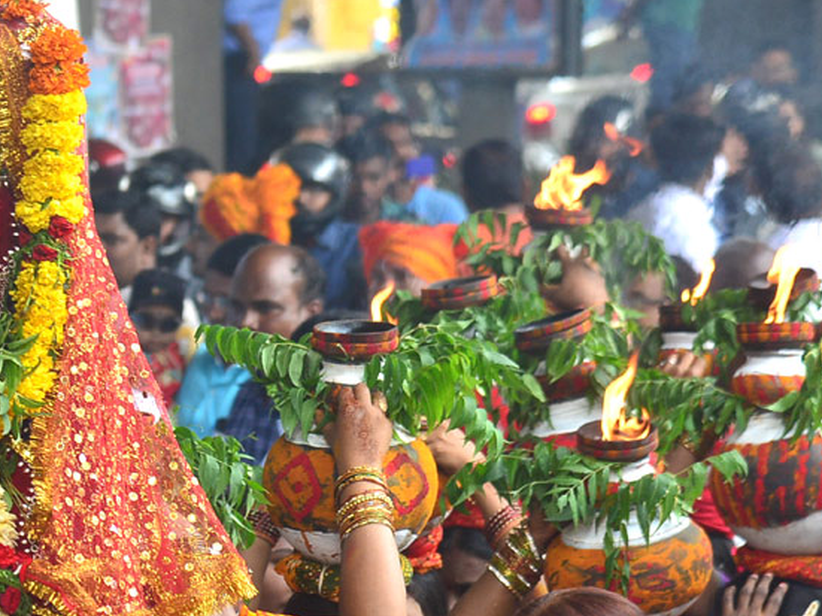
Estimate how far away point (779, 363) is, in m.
10.96
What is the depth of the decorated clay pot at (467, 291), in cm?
1160.9
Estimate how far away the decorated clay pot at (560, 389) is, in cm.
1080.5
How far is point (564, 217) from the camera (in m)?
13.03
